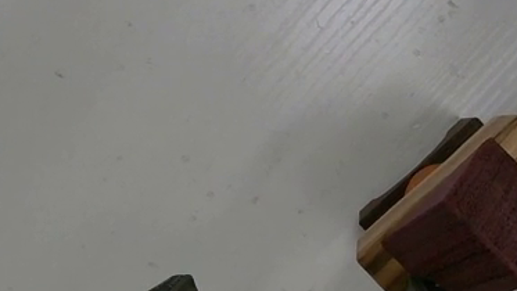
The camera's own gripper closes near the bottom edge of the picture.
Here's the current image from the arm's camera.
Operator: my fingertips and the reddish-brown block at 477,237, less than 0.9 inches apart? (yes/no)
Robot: no
